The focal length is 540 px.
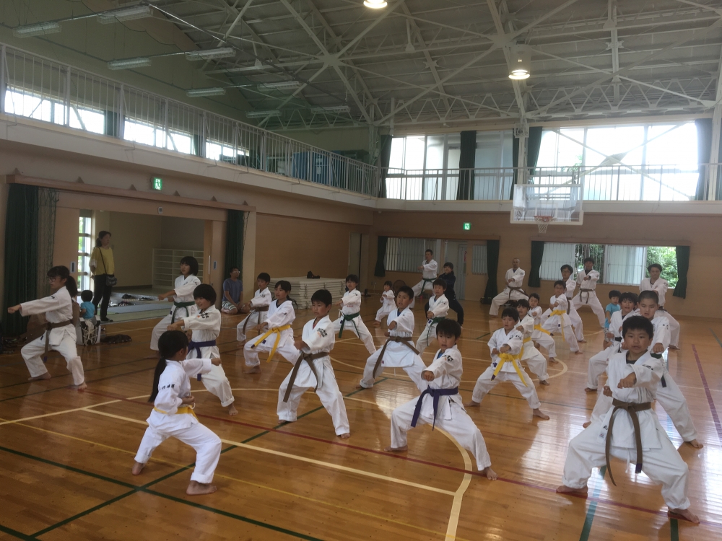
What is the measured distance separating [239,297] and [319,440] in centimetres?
836

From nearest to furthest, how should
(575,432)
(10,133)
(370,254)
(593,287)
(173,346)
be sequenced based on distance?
(173,346), (575,432), (10,133), (593,287), (370,254)

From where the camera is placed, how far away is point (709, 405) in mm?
6102

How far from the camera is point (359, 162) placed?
1598 centimetres

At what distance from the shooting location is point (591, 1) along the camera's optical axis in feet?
38.5

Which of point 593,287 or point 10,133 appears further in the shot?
point 593,287

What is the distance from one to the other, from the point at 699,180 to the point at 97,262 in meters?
14.3

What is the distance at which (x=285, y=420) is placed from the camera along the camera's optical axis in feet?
16.0

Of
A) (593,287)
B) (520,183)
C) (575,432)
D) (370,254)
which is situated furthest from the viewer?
(370,254)

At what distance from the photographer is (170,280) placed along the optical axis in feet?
56.7

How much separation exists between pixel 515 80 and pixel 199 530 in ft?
45.0

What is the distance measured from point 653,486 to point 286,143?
1069cm

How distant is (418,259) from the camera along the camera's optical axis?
18188 millimetres

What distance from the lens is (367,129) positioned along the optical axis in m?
17.9

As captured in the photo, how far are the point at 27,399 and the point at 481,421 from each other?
4.36 metres

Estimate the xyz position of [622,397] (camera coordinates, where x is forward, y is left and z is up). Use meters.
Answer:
(3.49, -1.69, -0.82)

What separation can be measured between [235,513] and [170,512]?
1.26ft

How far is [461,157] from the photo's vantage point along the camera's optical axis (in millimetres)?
16984

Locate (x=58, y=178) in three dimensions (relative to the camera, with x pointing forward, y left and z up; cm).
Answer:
(857, 479, 146)

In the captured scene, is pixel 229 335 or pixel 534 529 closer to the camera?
pixel 534 529

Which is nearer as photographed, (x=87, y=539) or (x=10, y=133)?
(x=87, y=539)

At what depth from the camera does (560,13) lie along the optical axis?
12.2 metres

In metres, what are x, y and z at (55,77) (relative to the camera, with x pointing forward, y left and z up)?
(12.02, 6.79, 4.29)
